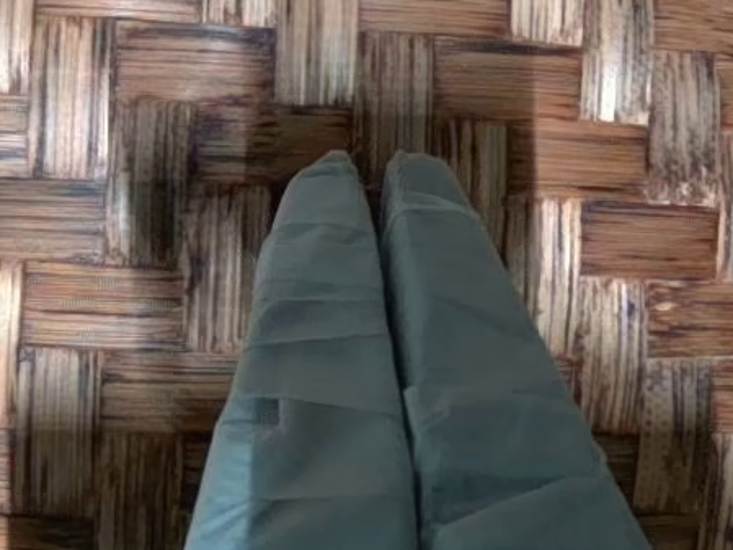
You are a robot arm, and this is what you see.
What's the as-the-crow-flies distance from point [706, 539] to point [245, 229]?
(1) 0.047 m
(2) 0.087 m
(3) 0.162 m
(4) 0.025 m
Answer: (2)
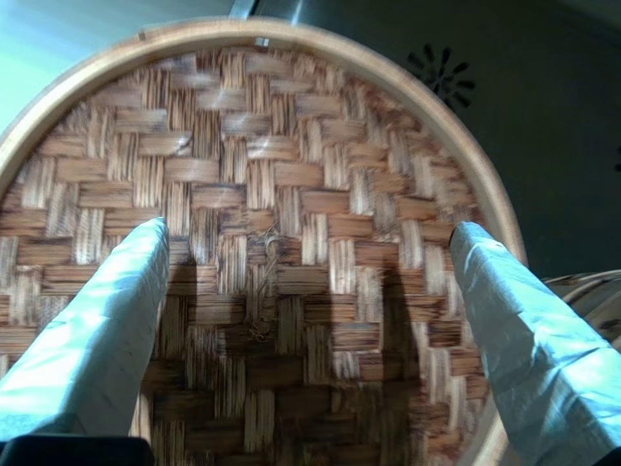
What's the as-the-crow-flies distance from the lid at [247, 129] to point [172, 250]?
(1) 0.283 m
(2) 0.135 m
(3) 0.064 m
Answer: (3)
